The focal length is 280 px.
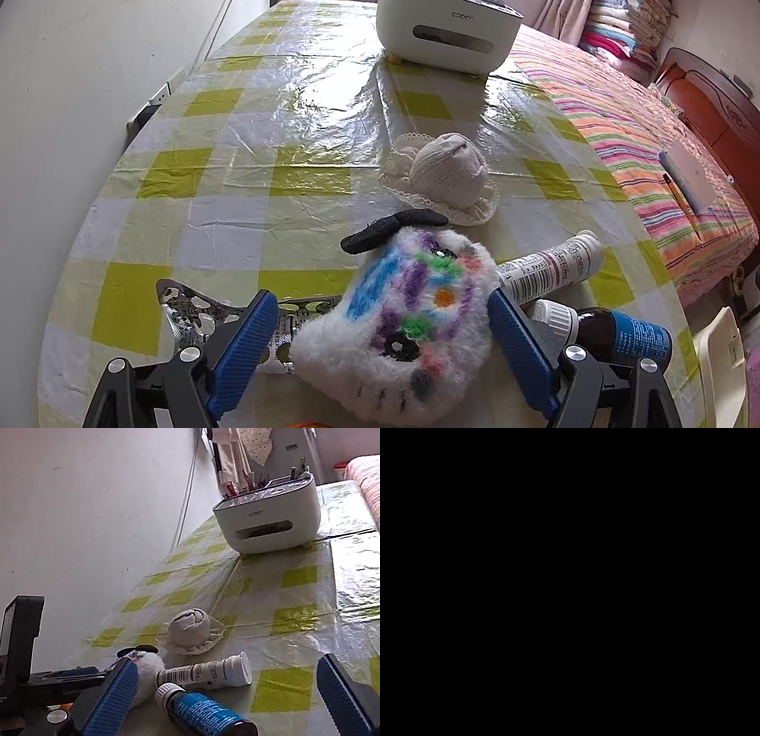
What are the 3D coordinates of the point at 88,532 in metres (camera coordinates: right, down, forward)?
(-0.327, -0.156, 0.852)

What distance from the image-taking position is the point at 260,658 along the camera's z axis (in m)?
0.297

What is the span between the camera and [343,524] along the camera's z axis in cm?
51.8

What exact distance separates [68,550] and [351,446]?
2.442 m

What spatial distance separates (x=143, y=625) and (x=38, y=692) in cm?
29.8

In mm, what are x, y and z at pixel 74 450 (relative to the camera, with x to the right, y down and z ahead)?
(-399, -434, 821)

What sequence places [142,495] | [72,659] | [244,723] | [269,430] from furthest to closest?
[269,430] > [142,495] > [72,659] > [244,723]

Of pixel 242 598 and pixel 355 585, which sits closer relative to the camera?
pixel 355 585

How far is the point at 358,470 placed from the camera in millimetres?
977

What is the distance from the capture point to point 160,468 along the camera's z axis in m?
1.203

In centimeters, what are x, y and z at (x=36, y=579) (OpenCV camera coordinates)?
(-41.8, -0.7, 68.5)

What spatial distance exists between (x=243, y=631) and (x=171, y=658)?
0.103 meters

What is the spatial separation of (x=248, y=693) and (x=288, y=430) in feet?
6.665

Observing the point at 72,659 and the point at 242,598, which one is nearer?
the point at 242,598

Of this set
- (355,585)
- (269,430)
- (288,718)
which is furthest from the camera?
(269,430)

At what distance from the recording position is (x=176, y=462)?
4.327 feet

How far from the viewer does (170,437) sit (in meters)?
1.304

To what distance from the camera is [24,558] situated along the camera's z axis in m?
0.659

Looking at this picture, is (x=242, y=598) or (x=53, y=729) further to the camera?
(x=242, y=598)

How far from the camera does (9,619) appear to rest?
229 millimetres

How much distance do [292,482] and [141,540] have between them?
0.674 meters

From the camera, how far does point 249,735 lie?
0.191 m

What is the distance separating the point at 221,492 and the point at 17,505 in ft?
4.265
